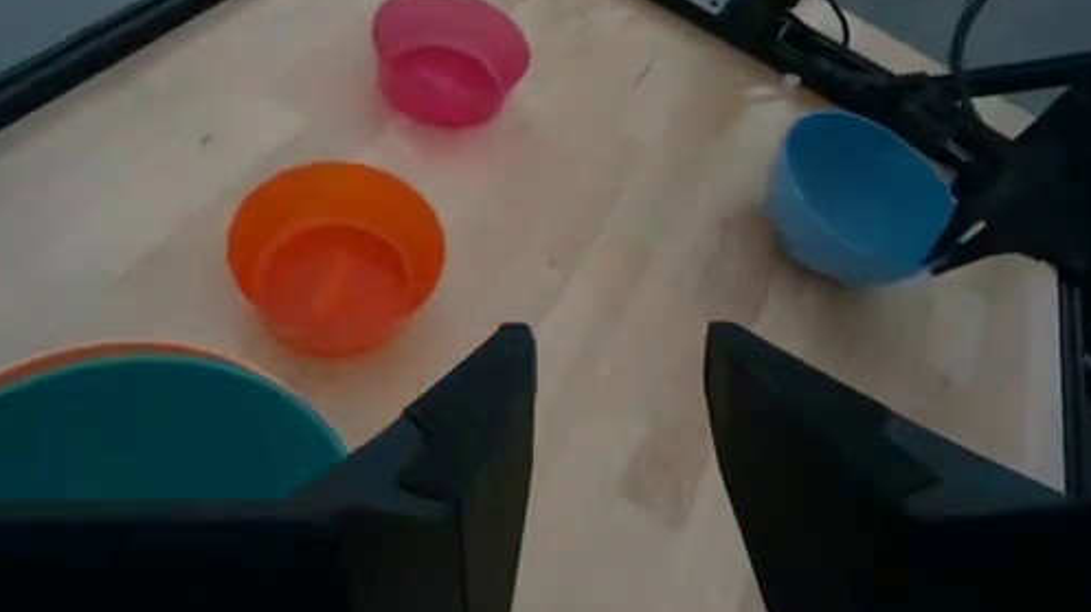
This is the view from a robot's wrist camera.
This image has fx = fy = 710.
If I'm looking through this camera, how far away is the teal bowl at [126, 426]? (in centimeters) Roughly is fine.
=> I'd say 28 centimeters.
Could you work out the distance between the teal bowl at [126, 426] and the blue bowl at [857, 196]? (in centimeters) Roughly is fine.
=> Roughly 53 centimeters.
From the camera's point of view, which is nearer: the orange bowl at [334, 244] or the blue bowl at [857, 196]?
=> The orange bowl.
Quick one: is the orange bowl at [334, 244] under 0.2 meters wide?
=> yes
